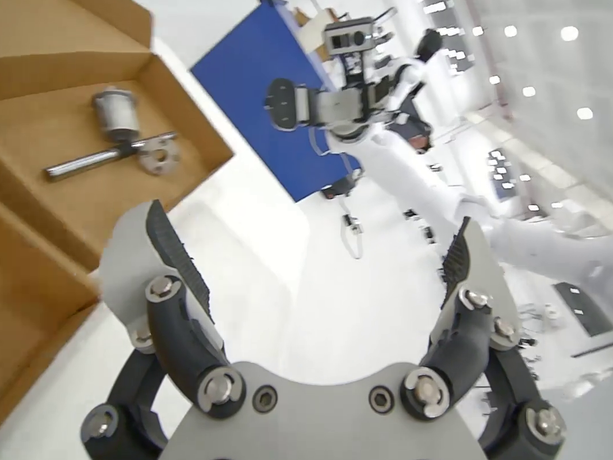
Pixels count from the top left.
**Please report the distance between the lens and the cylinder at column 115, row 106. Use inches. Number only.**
14.0

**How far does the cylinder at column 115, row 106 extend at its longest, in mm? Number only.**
71

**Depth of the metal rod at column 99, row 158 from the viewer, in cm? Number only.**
33.5

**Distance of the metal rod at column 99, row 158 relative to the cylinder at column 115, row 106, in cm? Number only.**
7.7

